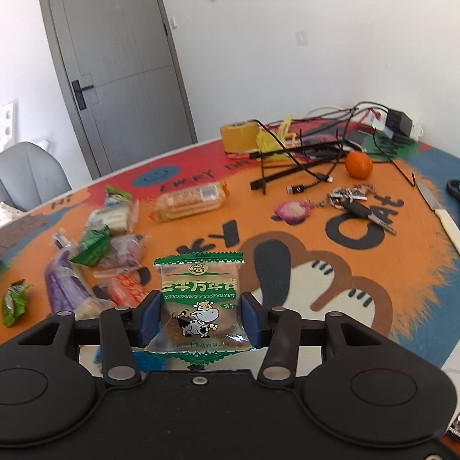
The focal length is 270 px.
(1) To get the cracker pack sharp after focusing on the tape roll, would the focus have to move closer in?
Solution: yes
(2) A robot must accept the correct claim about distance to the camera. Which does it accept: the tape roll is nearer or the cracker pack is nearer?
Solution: the cracker pack is nearer
